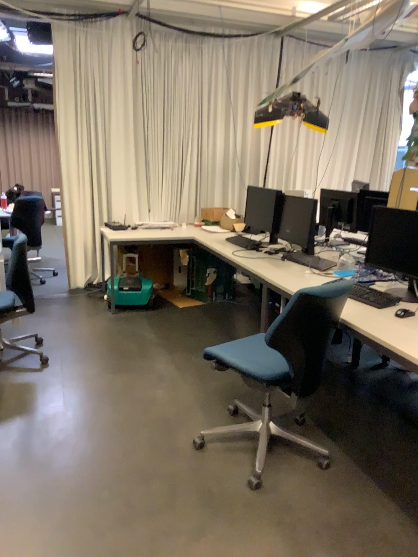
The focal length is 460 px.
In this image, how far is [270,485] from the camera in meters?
2.13

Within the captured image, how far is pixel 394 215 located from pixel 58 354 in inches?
98.0

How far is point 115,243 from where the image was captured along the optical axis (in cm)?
472

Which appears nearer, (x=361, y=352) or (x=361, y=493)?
(x=361, y=493)

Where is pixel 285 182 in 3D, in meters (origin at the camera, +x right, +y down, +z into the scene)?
(0.82, -1.02, 5.00)

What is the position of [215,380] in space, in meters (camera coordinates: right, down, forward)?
(0.04, 0.71, 3.14)

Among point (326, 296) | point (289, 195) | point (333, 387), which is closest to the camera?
point (326, 296)

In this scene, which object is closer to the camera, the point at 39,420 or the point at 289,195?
the point at 39,420

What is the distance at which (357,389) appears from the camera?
3.04 m

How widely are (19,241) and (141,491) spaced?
74.8 inches

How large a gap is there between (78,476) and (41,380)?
1035mm

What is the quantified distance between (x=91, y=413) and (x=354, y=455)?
147 centimetres

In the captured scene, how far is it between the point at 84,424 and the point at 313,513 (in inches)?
50.9

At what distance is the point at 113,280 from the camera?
180 inches

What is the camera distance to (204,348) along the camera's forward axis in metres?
2.91

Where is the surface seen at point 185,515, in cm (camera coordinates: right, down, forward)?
(-10, 100, 192)

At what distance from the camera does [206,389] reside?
3.01m

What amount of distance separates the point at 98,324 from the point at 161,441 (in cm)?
186

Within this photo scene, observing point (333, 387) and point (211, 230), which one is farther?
point (211, 230)

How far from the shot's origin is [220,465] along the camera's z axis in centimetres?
225

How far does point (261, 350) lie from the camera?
2.45 metres

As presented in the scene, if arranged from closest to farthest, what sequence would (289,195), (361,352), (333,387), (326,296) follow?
1. (326,296)
2. (333,387)
3. (361,352)
4. (289,195)

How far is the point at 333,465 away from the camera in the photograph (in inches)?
89.6
